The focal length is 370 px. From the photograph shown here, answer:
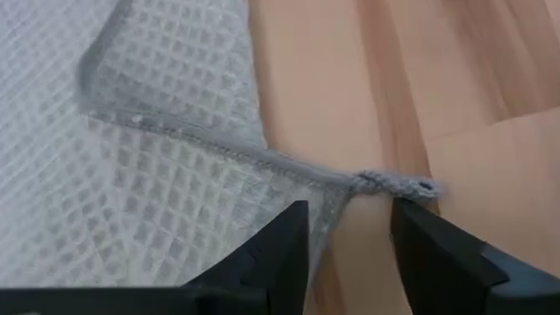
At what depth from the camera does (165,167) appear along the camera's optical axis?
141mm

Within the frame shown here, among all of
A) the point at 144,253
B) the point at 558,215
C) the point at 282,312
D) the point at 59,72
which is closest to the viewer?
the point at 282,312

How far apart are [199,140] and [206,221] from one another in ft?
0.096

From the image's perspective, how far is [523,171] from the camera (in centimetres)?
9.5

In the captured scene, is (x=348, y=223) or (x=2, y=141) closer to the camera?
(x=348, y=223)

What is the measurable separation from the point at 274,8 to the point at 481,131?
8.3cm

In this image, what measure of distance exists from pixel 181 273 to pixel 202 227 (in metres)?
0.018

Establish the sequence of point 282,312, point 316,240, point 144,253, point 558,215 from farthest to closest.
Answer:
point 144,253, point 316,240, point 558,215, point 282,312

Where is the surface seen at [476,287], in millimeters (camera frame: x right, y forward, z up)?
(33, 58, -22)

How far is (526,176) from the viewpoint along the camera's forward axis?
95mm

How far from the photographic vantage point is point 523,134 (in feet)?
0.316

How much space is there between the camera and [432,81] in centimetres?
10.8

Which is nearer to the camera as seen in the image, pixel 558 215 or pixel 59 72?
pixel 558 215

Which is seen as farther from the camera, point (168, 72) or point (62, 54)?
point (62, 54)

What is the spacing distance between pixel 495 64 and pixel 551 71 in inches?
0.59

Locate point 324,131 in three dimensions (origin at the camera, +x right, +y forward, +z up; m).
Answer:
(0.015, 0.120, 0.009)

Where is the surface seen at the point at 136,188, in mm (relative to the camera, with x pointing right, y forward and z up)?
(-55, 146, -12)

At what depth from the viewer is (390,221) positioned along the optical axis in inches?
4.18

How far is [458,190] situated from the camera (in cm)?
10.1

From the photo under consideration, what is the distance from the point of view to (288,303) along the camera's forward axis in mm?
72

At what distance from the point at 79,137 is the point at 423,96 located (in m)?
0.139

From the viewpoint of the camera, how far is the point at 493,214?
0.097 metres

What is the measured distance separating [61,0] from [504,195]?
0.661 feet
